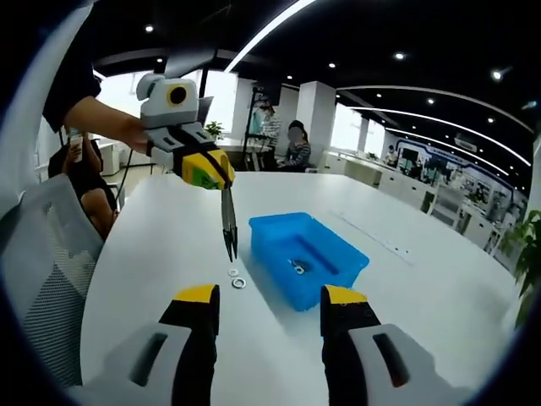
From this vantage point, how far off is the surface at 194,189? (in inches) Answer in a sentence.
The range from the camera to the surface at 194,189 is 20.9 in.
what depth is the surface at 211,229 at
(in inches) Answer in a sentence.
In camera coordinates, the surface at 211,229 has a depth of 13.2 in.
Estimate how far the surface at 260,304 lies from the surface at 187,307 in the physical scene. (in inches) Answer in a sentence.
The real-world distance between the surface at 187,307 and the surface at 260,304 is approximately 5.6 in.
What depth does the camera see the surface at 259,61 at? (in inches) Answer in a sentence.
The z-distance from the camera to the surface at 259,61 is 116.3 in.
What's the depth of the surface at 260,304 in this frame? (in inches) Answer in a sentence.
In this image, the depth of the surface at 260,304 is roughly 7.8 in.
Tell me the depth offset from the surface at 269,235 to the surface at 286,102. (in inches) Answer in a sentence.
The front-to-back separation from the surface at 269,235 back to the surface at 286,102 is 150.7 in.
